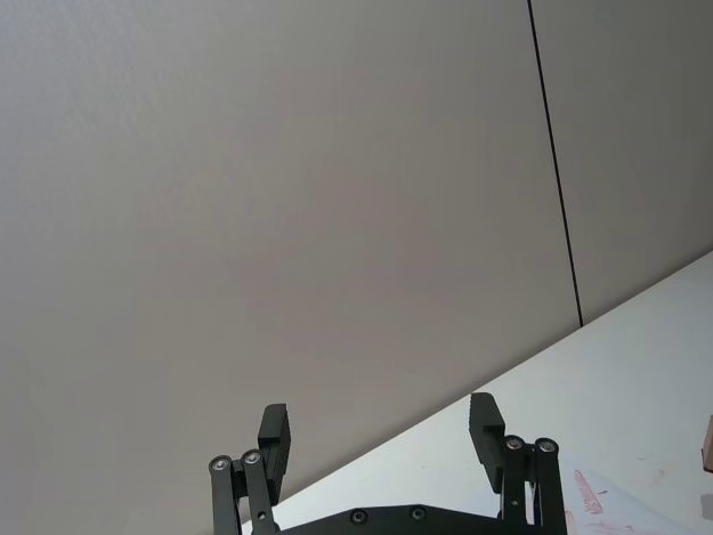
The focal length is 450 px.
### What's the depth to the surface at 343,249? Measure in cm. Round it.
40cm.

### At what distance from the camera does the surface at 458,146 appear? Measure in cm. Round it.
44cm.

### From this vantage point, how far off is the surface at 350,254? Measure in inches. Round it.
16in.

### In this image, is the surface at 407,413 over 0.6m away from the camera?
No.

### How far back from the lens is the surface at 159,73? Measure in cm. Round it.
32cm.

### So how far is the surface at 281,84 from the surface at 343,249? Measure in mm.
146mm.

